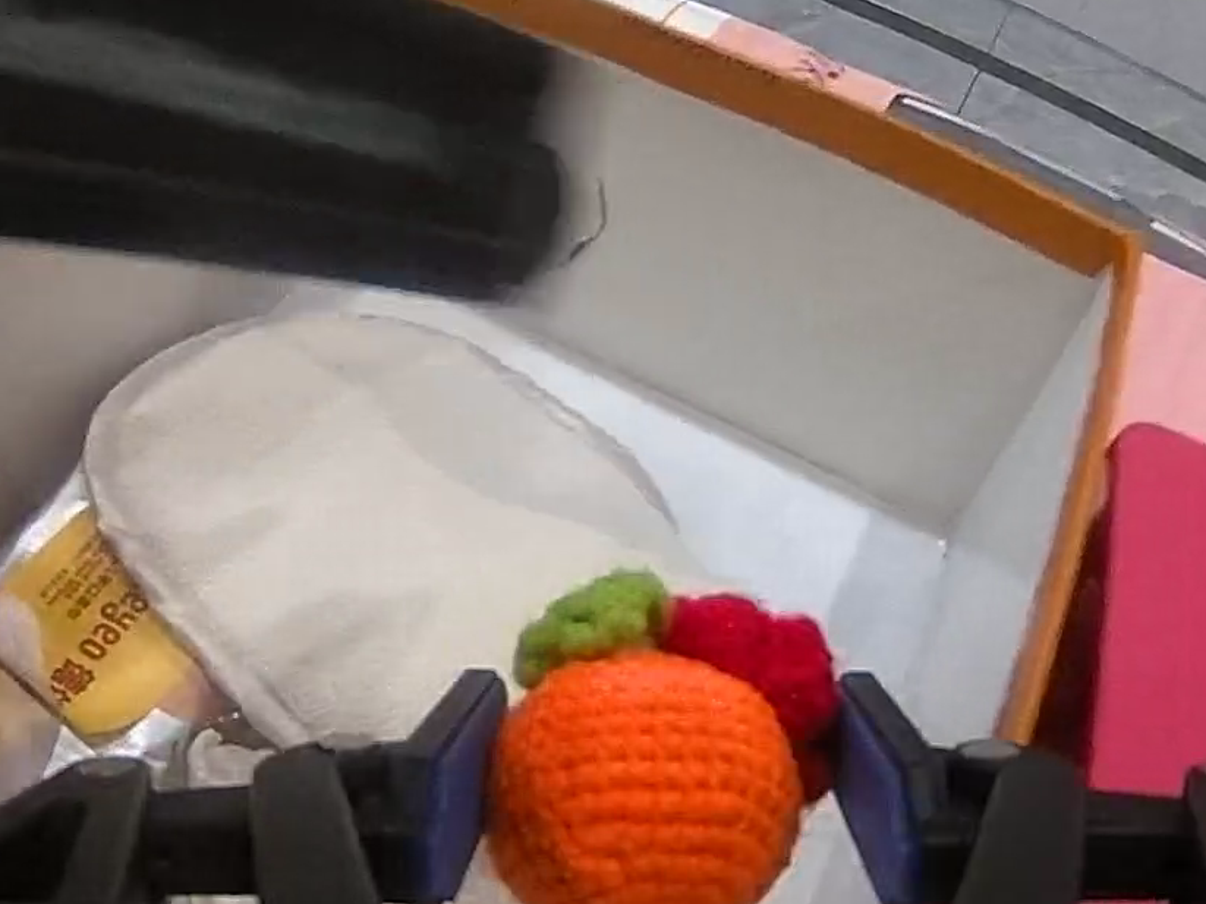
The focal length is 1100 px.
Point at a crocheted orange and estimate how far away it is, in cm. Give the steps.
Position in the image: (642, 777)
Edges: (490, 800), (800, 800)
Size in the image = 800 - 490 = 310 px
Real size ~ 3.2 cm
Distance = focal length * real size / size in the image = 1100 * 3.2 / 310 = 11.4 cm
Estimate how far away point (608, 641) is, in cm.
12.4
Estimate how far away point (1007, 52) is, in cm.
133.6
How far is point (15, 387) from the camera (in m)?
0.212
